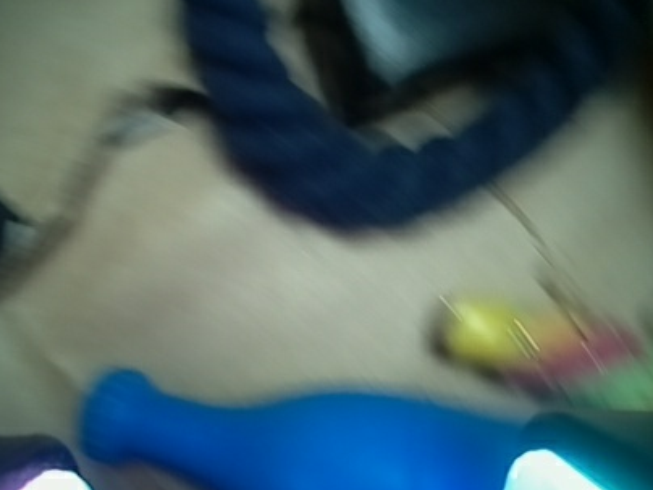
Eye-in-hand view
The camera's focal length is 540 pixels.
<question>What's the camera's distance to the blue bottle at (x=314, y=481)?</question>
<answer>Roughly 2.9 inches.</answer>
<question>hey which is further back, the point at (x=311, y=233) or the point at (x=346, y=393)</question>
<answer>The point at (x=311, y=233).</answer>
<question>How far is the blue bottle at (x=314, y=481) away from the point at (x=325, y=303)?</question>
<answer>Roughly 1.4 inches.</answer>
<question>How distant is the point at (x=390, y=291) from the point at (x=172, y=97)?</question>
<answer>Roughly 2.2 inches.</answer>
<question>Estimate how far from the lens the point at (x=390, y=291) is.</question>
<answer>Roughly 4.1 inches.</answer>
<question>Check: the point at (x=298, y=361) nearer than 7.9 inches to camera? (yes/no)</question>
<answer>Yes.</answer>
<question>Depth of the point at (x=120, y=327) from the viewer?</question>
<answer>Roughly 3.8 inches.</answer>
